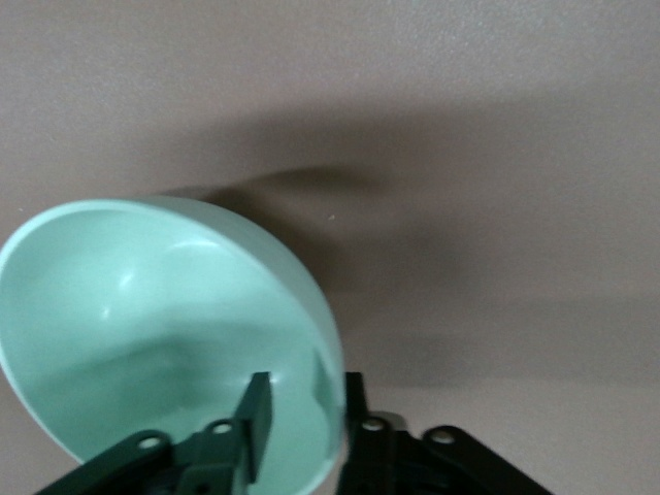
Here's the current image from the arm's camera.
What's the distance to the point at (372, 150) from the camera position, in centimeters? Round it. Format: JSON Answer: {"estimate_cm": 14}
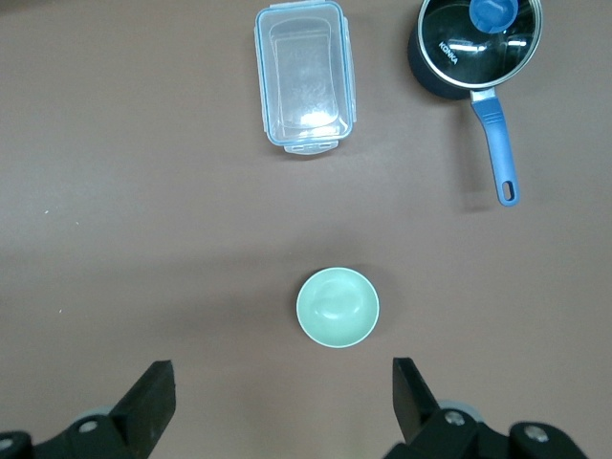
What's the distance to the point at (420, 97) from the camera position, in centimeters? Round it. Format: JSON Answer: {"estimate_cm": 61}
